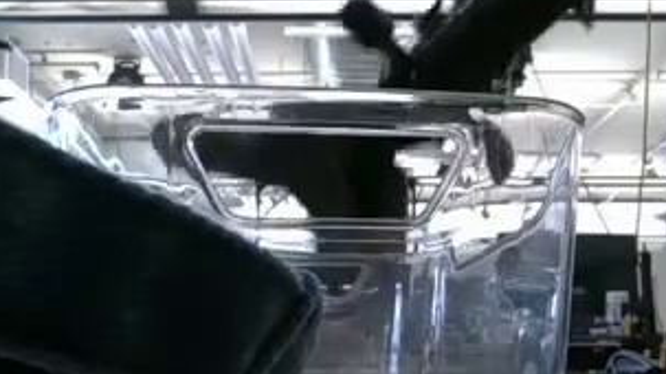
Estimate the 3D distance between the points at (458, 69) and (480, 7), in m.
0.05
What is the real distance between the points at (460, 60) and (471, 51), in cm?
1.0
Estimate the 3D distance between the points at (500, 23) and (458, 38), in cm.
3.2
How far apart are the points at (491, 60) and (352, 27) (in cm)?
10.7
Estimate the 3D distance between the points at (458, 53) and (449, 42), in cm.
1.1
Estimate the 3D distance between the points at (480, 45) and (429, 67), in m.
0.04
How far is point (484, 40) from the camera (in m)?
0.53
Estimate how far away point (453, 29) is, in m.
0.55
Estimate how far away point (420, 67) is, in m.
0.55
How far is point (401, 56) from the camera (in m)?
0.57
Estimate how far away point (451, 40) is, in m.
0.54
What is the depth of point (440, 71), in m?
0.55
